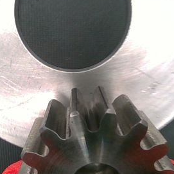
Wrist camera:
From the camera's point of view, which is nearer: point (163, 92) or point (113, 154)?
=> Looks like point (113, 154).
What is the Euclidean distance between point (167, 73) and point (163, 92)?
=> Best guess: 0.9 cm.
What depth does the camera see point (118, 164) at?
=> I'd estimate 7.2 cm.
